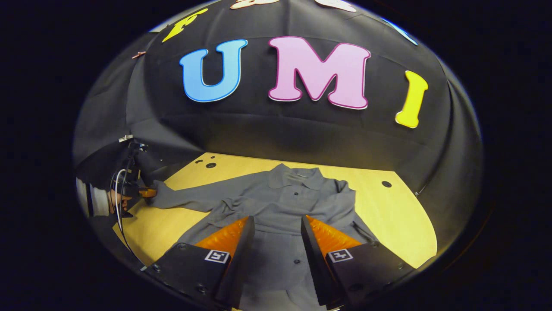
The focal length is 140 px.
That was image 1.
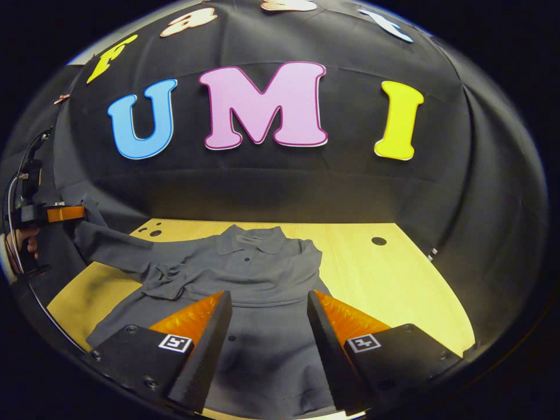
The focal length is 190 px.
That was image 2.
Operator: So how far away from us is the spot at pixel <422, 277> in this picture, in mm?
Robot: 378 millimeters
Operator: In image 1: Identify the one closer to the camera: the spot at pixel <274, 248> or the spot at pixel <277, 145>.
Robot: The spot at pixel <274, 248>
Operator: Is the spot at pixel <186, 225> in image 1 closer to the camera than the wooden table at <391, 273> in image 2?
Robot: Yes
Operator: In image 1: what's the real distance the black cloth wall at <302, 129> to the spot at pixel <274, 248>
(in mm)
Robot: 469 millimeters
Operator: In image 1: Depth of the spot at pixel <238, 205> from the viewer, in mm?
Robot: 376 millimeters
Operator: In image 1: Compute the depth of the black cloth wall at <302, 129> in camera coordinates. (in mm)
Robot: 534 millimeters
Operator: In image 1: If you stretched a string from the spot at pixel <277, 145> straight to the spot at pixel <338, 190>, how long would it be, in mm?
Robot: 331 millimeters
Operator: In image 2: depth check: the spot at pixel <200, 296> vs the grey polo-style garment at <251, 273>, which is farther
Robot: The grey polo-style garment at <251, 273>
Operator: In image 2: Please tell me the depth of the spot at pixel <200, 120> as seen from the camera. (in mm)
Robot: 470 millimeters
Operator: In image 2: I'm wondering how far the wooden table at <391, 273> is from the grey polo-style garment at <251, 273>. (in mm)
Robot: 374 millimeters
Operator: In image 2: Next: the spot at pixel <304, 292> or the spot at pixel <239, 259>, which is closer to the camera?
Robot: The spot at pixel <304, 292>
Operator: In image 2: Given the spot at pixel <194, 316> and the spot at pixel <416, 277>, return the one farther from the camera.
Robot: The spot at pixel <416, 277>
